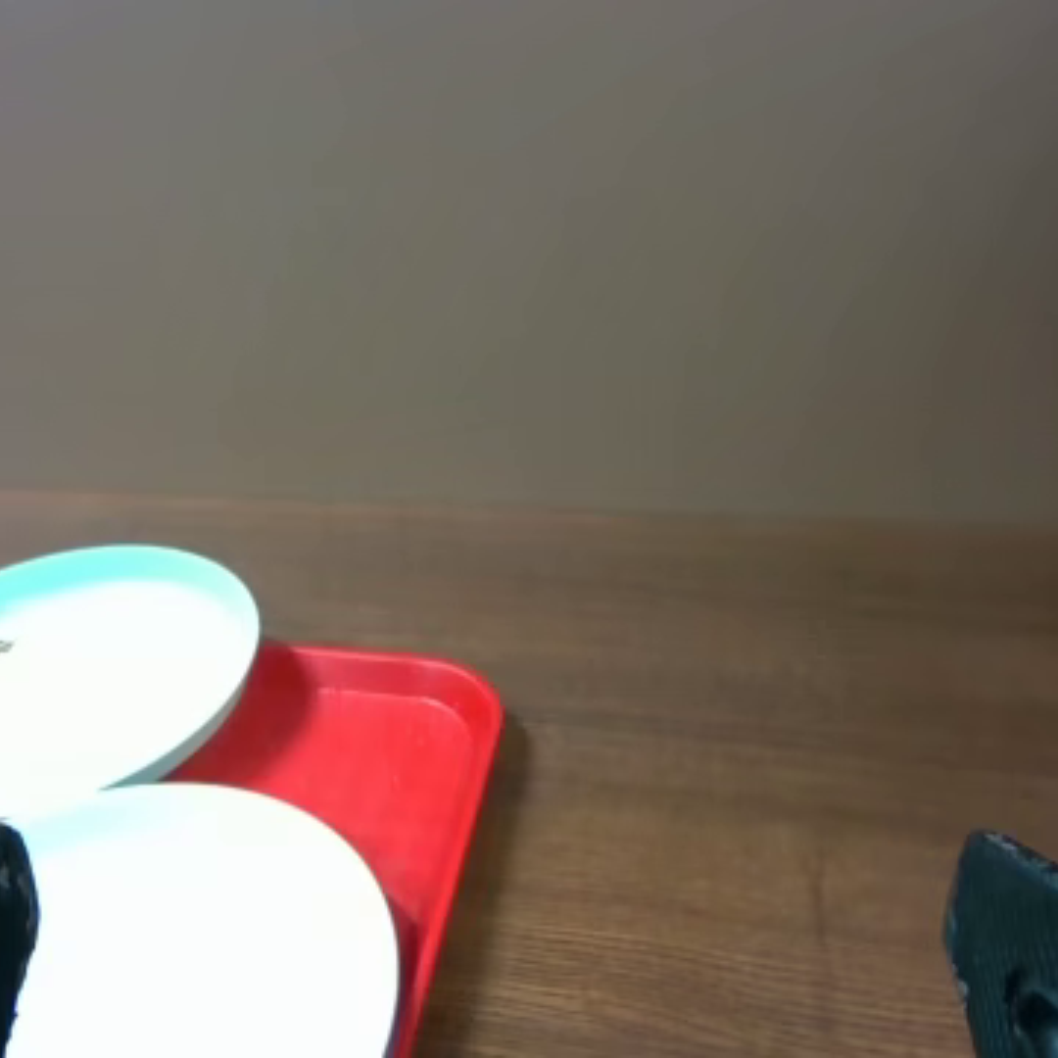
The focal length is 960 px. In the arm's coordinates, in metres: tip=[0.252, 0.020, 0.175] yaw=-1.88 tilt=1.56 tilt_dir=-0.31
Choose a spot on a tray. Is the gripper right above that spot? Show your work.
Tray: at (360, 736)
Going straight down, the gripper lands: below the image
Error right in the image ≈ -0.062 m
Error up in the image ≈ 0.265 m
Image right, in the arm's axes = (cos(yaw), sin(yaw)) = (cos(-1.88), sin(-1.88)) = (-0.304, -0.953)
Image up, in the arm's axes = (-sin(yaw), cos(yaw)) = (0.953, -0.304)
Move = error right * image right + error up * image up = -0.062 * (-0.304, -0.953) + 0.265 * (0.953, -0.304) = (0.271, -0.021) m
Target = tip + move = (0.252, 0.020) + (0.271, -0.021) = (0.523, -0.001) m
Length of the move = sqrt(0.271^2 + (-0.021)^2) = 0.272 m
Lined up (within 0.02 m)? 0.272 >= 0.02, so no
